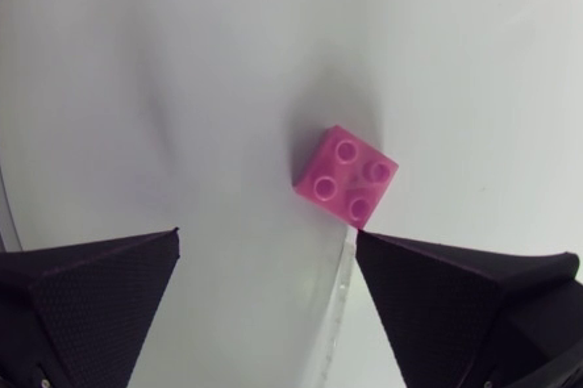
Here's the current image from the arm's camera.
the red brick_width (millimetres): 32
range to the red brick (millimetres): 113
